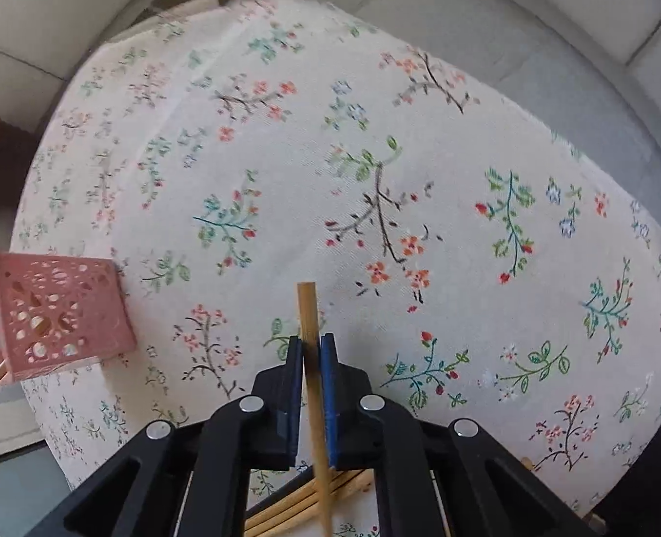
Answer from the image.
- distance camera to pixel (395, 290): 13.8 centimeters
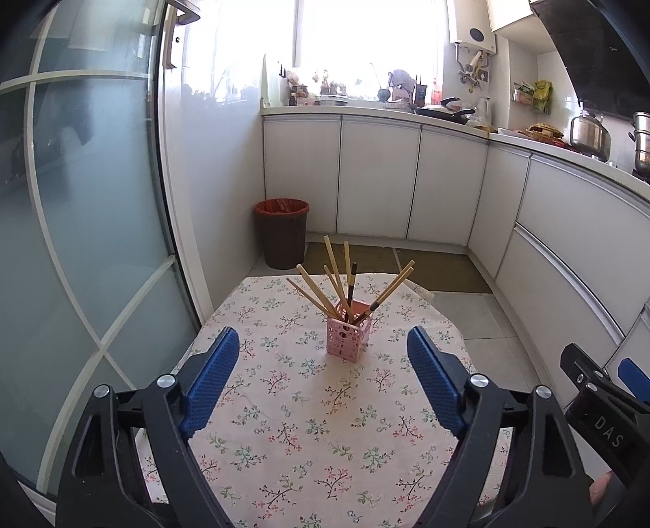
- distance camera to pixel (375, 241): 144.7 centimeters
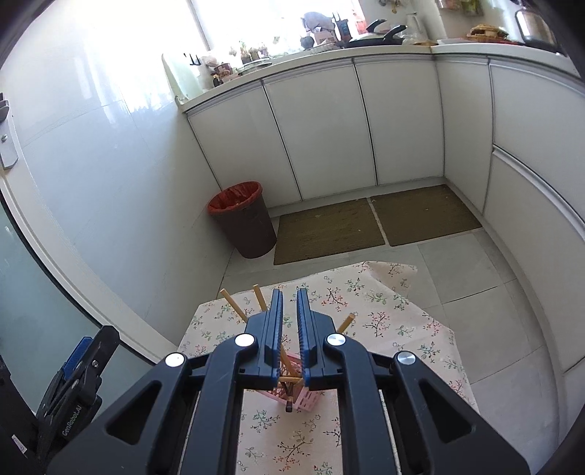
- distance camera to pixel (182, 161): 86.1 centimeters
